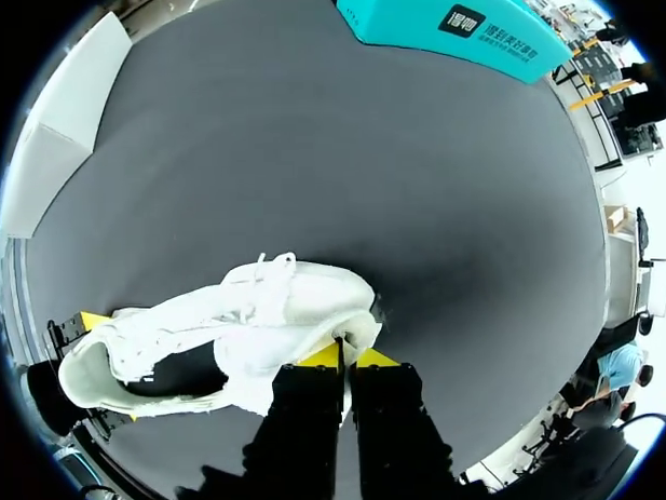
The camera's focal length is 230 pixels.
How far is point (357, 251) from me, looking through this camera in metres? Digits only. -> 0.190
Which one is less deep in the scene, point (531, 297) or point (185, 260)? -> point (185, 260)
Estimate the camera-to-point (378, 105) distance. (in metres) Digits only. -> 0.198
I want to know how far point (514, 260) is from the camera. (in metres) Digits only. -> 0.210
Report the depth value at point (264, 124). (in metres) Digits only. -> 0.185
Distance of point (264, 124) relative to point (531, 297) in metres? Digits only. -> 0.379
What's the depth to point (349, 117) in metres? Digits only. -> 0.194
